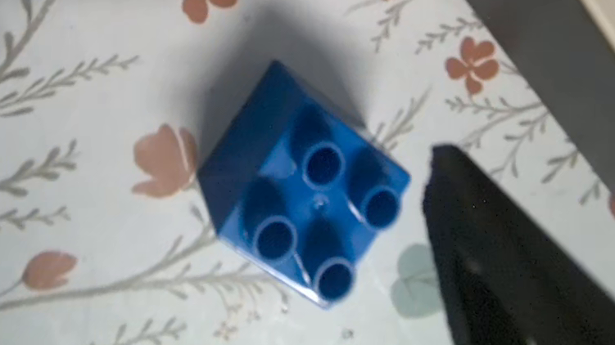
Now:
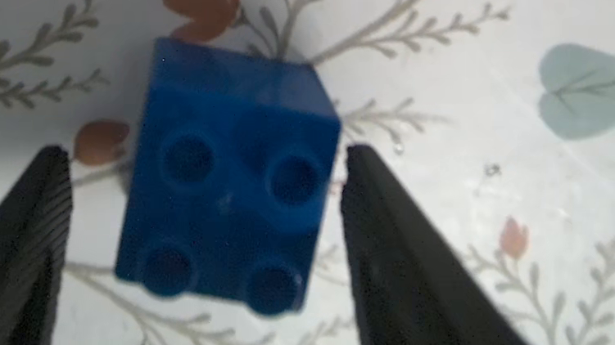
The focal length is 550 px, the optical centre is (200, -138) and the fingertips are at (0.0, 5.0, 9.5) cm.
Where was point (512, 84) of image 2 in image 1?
[377, 270]
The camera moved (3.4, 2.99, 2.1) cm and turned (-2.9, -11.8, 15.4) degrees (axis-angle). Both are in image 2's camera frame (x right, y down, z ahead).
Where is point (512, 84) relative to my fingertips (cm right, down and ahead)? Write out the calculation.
Match in image 1: (377, 270)
Lens distortion: small, but non-square pixels can throw off triangulation
Depth ≈ 10.8 cm
Right of the camera ≈ 6.1 cm
Down from the camera ≈ 4.1 cm
From the fingertips = (right, down, depth) - fingertips = (6.1, 4.1, 10.8) - (0.0, 5.0, 9.5) = (6.1, -0.9, 1.3) cm
If I closed now, would that point be between the fingertips? no
